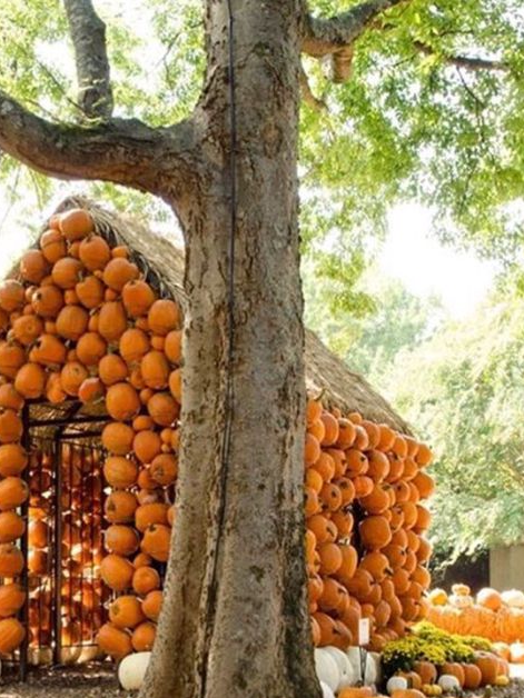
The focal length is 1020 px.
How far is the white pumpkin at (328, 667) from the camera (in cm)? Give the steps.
Endpoints: (328, 648), (334, 691)
Actual span ≈ 33.2 cm
Span in the image = √((334 − 328)² + (691 − 648)²) = 43 px
Depth = focal length × actual span ÷ span in the image = 1020 × 33.2 ÷ 43 = 787.5 cm
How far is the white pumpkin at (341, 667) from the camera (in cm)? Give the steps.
Endpoints: (328, 646), (339, 690)
Actual span ≈ 36.0 cm
Span in the image = √((339 − 328)² + (690 − 646)²) = 45 px
Depth = focal length × actual span ÷ span in the image = 1020 × 36.0 ÷ 45 = 816.0 cm
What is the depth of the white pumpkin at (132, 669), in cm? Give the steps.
Endpoints: (140, 652), (128, 692)
Actual span ≈ 31.9 cm
Span in the image = √((140 − 128)² + (692 − 652)²) = 42 px
Depth = focal length × actual span ÷ span in the image = 1020 × 31.9 ÷ 42 = 774.7 cm
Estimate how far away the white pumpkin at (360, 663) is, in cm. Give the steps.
Endpoints: (357, 646), (367, 685)
Actual span ≈ 34.2 cm
Span in the image = √((367 − 357)² + (685 − 646)²) = 40 px
Depth = focal length × actual span ÷ span in the image = 1020 × 34.2 ÷ 40 = 872.1 cm
